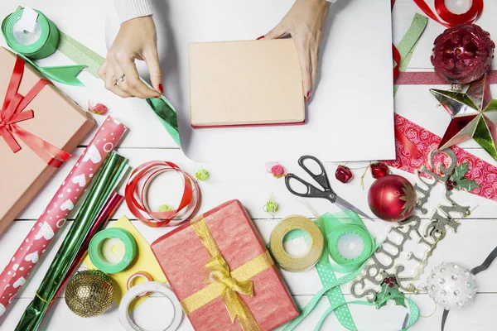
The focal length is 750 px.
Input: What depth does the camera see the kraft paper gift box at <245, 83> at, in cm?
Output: 115.3 cm
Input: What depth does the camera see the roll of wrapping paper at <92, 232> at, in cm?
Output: 119.0 cm
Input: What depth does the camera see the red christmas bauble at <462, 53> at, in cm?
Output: 115.5 cm
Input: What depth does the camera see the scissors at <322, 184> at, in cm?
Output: 119.5 cm
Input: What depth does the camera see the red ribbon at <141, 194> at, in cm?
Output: 119.9 cm
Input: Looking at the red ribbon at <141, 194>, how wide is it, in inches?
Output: 4.7 in
